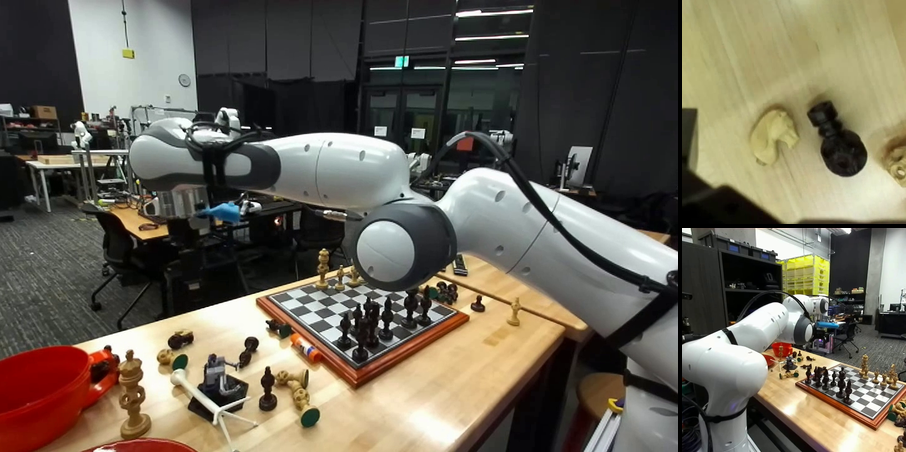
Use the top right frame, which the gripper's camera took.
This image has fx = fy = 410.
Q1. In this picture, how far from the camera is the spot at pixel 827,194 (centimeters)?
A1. 28.2 centimeters, roughly.

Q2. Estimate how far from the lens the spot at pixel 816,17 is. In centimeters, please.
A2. I'd estimate 24.2 centimeters.

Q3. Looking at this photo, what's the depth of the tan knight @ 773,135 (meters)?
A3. Roughly 0.251 meters.

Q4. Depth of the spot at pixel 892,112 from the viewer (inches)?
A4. Somewhere near 10.8 inches.

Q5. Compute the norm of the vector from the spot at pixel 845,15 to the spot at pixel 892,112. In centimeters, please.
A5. About 7.1 centimeters apart.

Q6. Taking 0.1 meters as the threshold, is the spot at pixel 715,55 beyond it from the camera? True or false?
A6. True.

